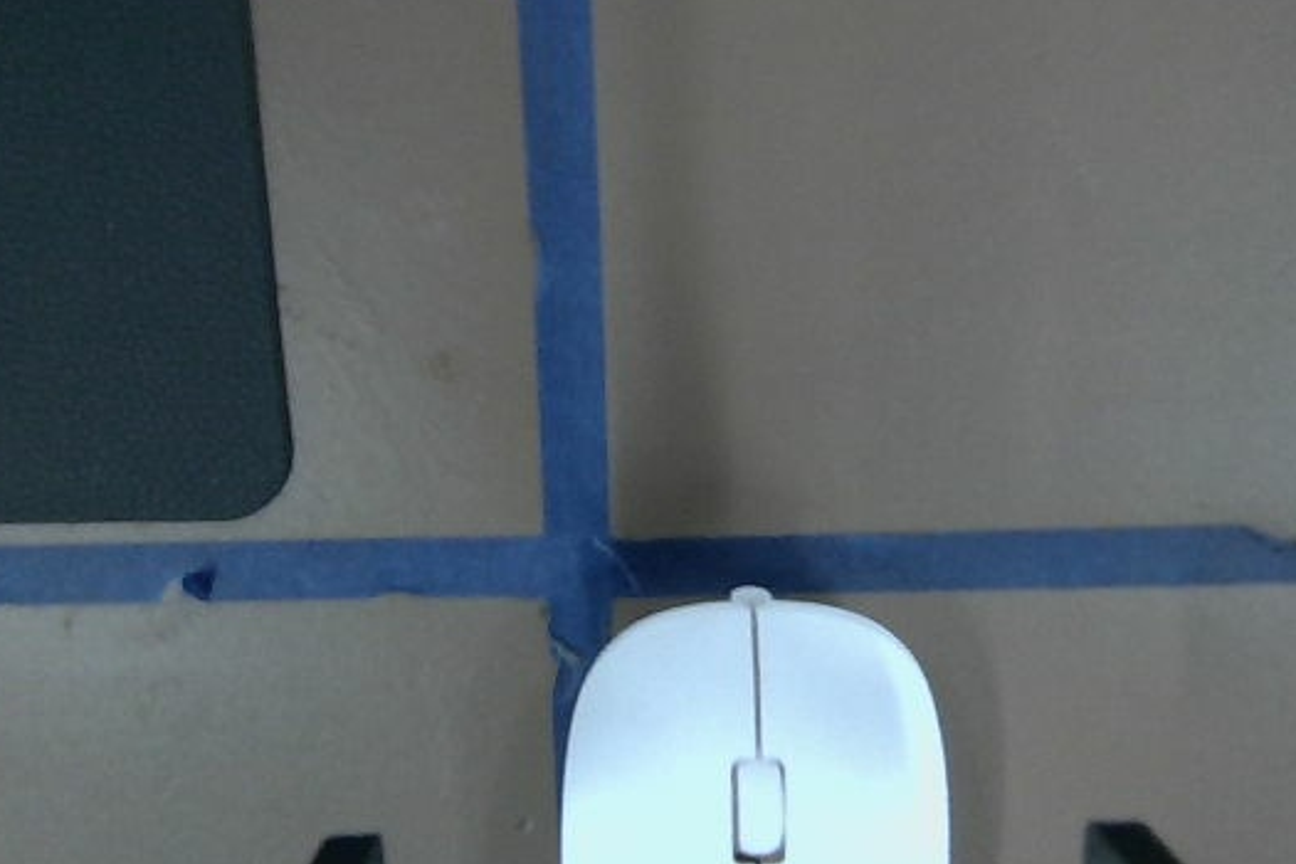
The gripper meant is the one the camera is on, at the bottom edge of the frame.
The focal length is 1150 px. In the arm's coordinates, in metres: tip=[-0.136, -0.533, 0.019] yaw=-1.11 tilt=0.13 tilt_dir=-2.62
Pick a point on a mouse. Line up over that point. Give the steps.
Mouse: pixel (754, 786)
Where the gripper would land: (723, 834)
Error right in the image ≈ 0.004 m
Error up in the image ≈ 0.007 m
Image right, in the arm's axes = (cos(yaw), sin(yaw)) = (cos(-1.11), sin(-1.11)) = (0.445, -0.896)
Image up, in the arm's axes = (-sin(yaw), cos(yaw)) = (0.896, 0.445)
Move = error right * image right + error up * image up = 0.004 * (0.445, -0.896) + 0.007 * (0.896, 0.445) = (0.008, 0.000) m
New position = tip + move = (-0.136, -0.533) + (0.008, 0.000) = (-0.128, -0.533) m
Length of the move = sqrt(0.008^2 + 0.000^2) = 0.008 m
Lined up to begin with (within 0.02 m)? 0.008 < 0.02, so yes
